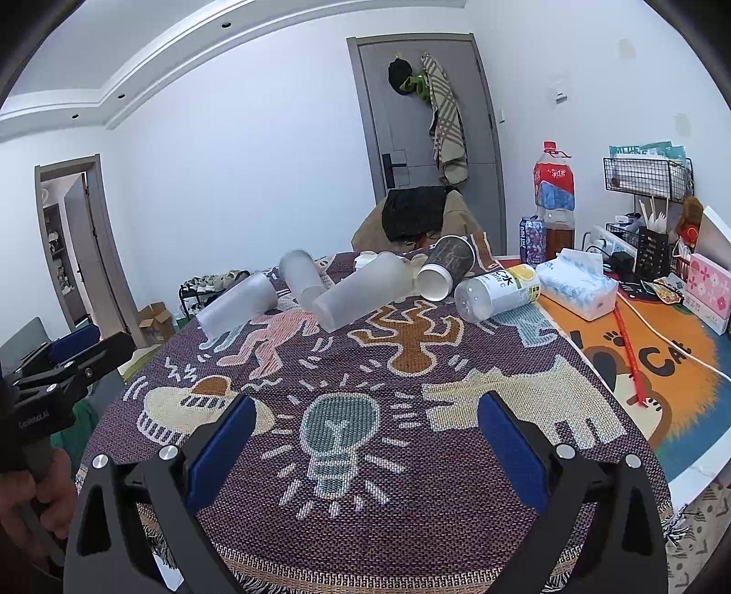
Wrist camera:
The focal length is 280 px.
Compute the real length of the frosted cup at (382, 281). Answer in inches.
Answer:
It comes to about 6.7 inches.
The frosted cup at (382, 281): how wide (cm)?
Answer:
Maybe 6.8 centimeters.
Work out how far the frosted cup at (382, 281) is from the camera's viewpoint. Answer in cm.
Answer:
Somewhere near 44.5 centimeters.
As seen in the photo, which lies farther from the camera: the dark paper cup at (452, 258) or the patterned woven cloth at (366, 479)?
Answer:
The dark paper cup, it's more distant.
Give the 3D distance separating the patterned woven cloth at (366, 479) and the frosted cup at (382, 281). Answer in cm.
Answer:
They're about 31.0 centimeters apart.
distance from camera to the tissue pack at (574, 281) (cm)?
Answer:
Roughly 34.6 centimeters.
